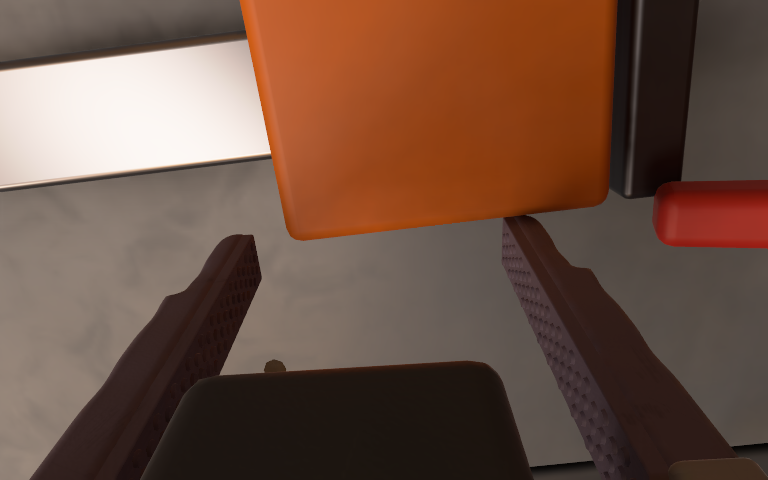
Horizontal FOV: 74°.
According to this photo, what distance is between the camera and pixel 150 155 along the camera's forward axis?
0.205 meters

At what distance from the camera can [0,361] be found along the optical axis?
27.4 cm

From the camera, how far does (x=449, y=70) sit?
13.8 cm

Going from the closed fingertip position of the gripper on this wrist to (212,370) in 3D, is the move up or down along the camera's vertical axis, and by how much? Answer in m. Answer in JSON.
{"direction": "down", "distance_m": 0.028}

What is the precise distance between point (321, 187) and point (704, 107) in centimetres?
18.6

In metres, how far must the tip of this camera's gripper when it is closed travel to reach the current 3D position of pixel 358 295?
0.097

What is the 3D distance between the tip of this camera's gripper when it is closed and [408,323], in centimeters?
10.9

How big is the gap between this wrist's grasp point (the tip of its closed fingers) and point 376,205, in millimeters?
21

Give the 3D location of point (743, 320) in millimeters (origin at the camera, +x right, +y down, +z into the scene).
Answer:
(191, 43, 271)

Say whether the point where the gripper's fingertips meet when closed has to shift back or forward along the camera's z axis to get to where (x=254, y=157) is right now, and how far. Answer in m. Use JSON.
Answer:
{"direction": "forward", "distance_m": 0.038}

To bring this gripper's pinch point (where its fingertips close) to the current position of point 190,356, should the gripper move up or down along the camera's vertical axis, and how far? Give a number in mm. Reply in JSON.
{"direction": "down", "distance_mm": 23}

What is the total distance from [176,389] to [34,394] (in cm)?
24.2

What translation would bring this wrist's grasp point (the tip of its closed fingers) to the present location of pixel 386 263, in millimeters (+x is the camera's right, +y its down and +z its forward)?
(3, 9, 87)

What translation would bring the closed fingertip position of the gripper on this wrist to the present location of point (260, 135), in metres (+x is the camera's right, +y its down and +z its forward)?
(-0.048, -0.044, 0.034)

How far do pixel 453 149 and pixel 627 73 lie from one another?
0.063m

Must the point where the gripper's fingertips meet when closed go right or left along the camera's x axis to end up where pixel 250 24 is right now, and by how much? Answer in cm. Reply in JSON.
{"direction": "left", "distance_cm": 3.3}

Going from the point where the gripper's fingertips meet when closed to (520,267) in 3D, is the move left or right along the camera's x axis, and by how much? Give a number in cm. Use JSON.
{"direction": "right", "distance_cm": 4.0}

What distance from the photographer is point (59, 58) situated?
7.56 inches

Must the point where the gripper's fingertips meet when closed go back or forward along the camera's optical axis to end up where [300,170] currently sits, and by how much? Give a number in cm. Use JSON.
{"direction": "back", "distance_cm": 2.1}

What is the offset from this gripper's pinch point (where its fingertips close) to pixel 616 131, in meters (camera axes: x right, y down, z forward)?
(0.080, -0.039, 0.002)
